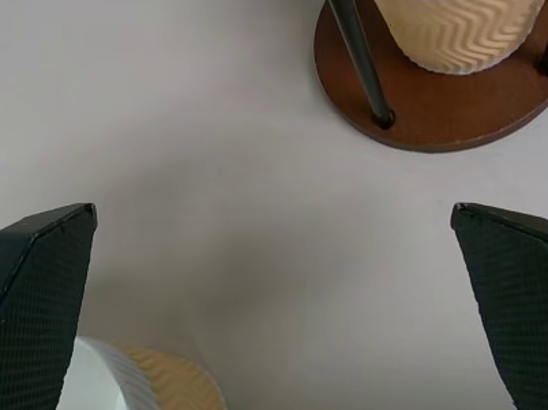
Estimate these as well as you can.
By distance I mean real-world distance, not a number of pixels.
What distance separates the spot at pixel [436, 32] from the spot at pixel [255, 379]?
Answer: About 15.2 cm
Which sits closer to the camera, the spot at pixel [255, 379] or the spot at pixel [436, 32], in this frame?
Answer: The spot at pixel [436, 32]
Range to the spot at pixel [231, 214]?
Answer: About 24.8 cm
